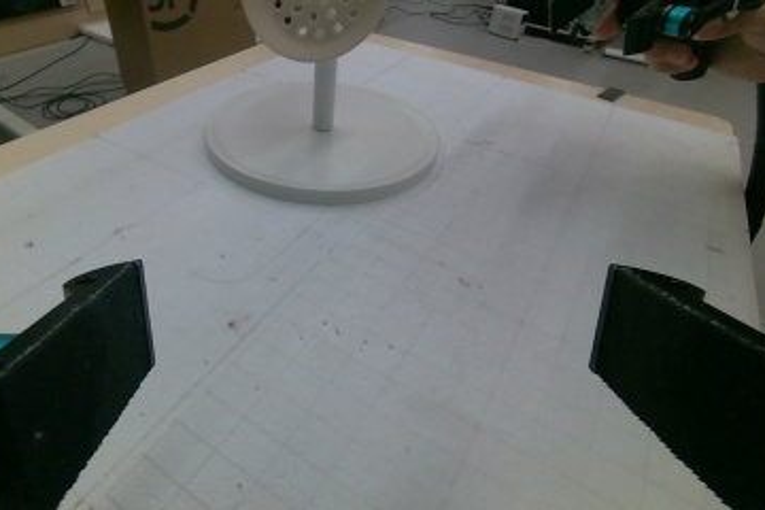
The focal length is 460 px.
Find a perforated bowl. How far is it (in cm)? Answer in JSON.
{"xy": [311, 28], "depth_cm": 32.0}
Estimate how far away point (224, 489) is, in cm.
19.6
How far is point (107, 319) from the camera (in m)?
0.08
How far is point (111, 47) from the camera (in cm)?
238.0
